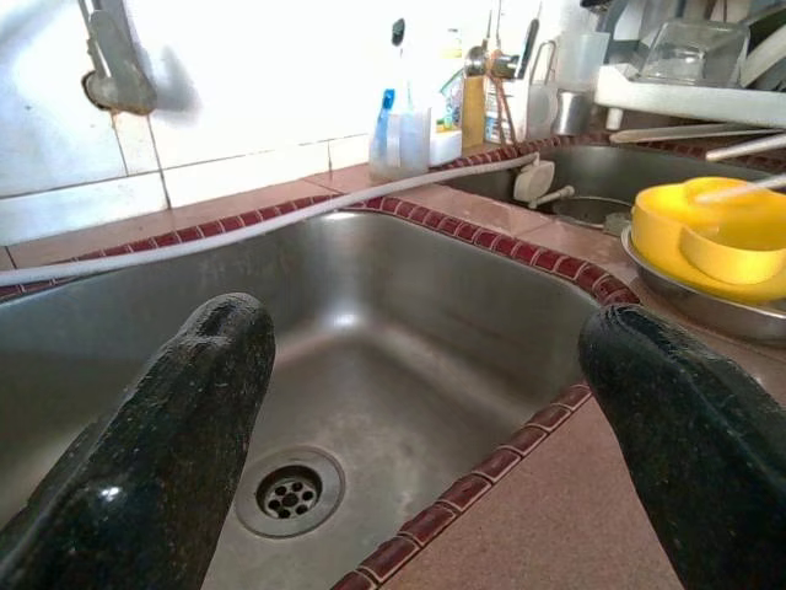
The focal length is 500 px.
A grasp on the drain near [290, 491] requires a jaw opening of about 0.08 m.
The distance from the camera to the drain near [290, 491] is 0.40 m.
